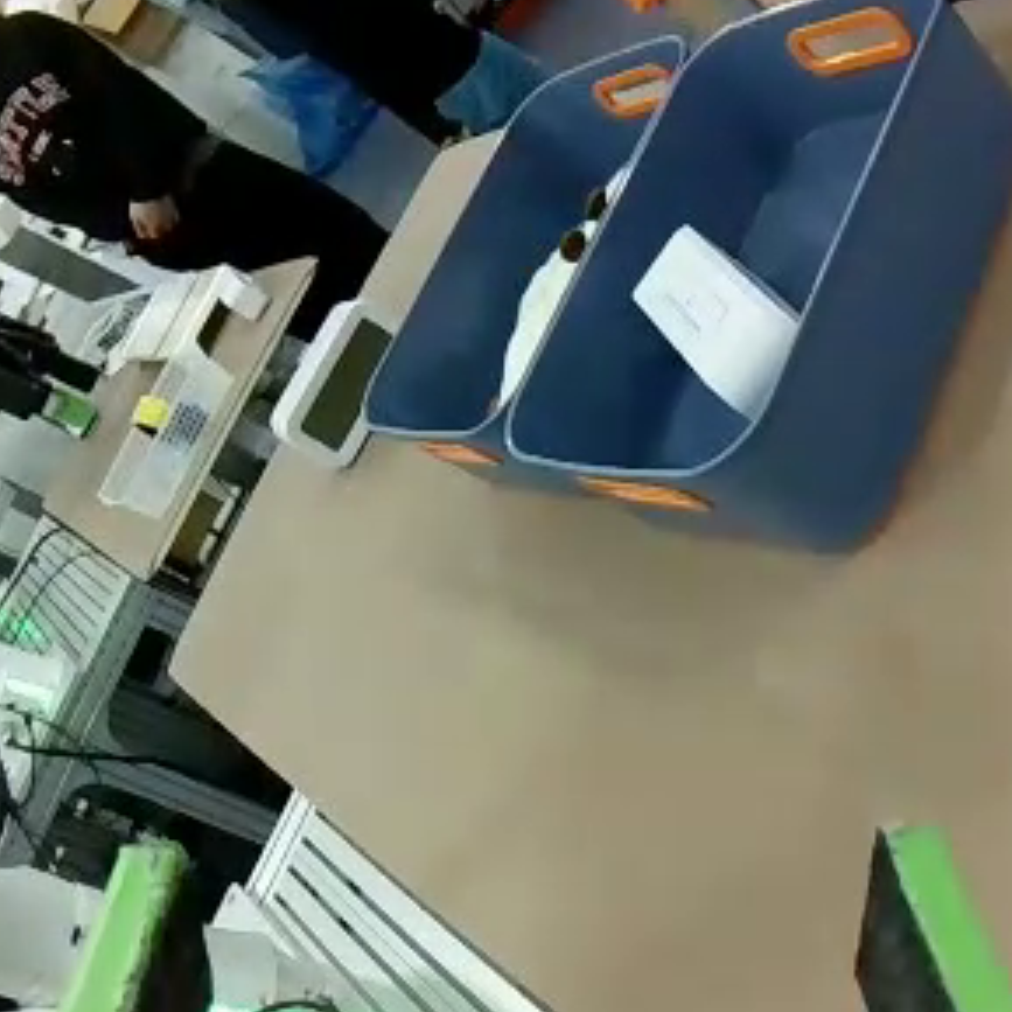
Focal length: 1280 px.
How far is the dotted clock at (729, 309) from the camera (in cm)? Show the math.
Actual size ≈ 5.0 cm
Edges: (685, 362), (755, 279)
Size in pixels = √((755 - 685)² + (362 - 279)²) = 109 px
Distance from the camera = focal length × actual size / size in pixels = 1280 × 5.0 / 109 = 58.7 cm
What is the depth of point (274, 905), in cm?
112.5
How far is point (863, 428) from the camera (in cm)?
51.9
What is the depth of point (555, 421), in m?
0.666
